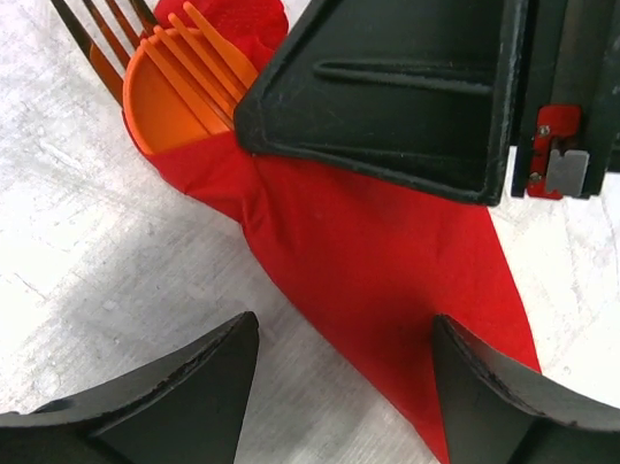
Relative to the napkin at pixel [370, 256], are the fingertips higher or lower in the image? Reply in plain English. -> In the image, the fingertips appear lower than the napkin at pixel [370, 256].
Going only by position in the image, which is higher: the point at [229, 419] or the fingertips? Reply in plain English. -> In the image, the fingertips appear higher than the point at [229, 419].
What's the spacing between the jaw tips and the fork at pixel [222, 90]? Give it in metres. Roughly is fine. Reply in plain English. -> The gap between the jaw tips and the fork at pixel [222, 90] is about 0.08 m.
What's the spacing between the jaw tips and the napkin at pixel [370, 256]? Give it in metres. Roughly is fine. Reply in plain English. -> The gap between the jaw tips and the napkin at pixel [370, 256] is about 0.02 m.
